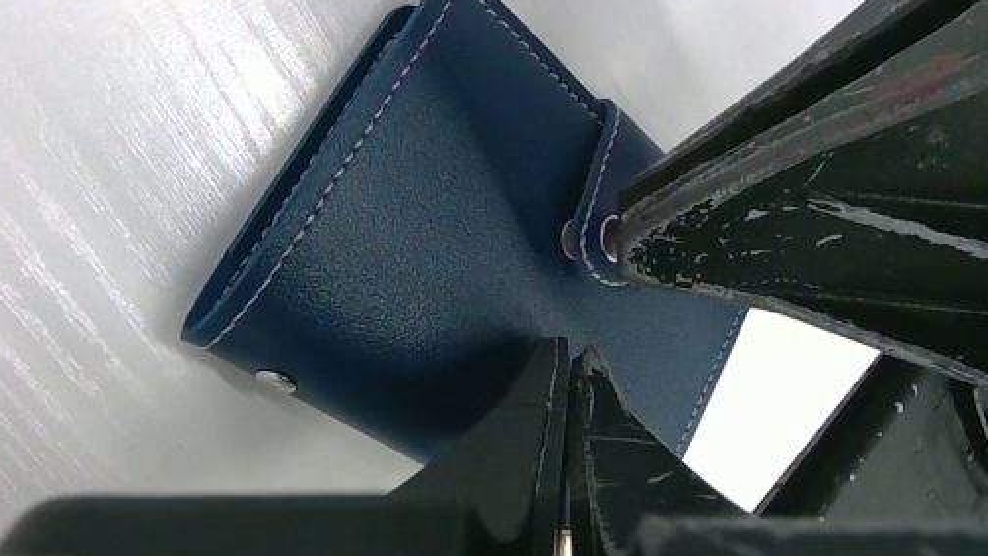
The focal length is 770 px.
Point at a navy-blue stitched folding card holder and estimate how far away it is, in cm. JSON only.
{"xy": [424, 237], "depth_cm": 13.6}
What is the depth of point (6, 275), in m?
0.113
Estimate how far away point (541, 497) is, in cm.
7.8
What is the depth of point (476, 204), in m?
0.141
